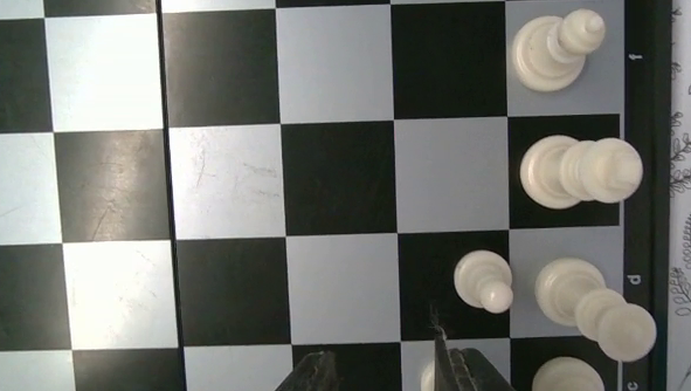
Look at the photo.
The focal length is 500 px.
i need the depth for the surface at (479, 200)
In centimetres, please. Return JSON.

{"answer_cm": 13.9}

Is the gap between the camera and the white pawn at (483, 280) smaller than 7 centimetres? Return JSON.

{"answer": false}

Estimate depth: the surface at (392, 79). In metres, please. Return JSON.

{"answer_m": 0.139}

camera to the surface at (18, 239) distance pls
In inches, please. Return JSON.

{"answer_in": 6.0}

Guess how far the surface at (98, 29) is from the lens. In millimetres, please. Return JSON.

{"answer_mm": 146}

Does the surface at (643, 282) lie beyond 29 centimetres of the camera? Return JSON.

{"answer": false}

